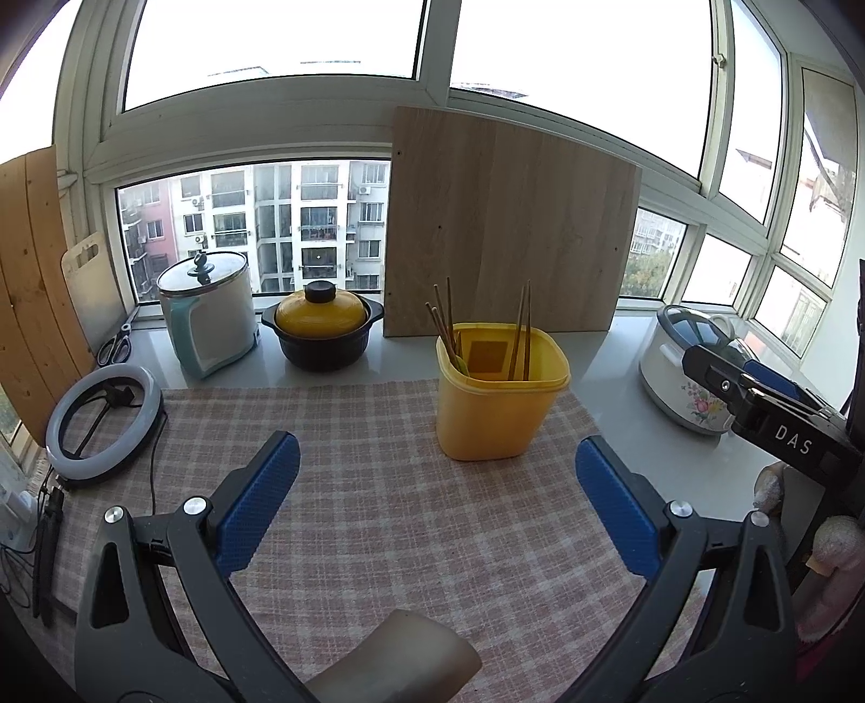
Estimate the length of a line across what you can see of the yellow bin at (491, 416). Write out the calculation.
Physical span ≈ 17.1 cm
Edges: (503, 324), (503, 457)
Span in the image = 457 − 324 = 133 px
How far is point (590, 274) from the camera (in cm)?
67.5
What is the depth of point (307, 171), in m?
0.542
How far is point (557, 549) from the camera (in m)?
0.303
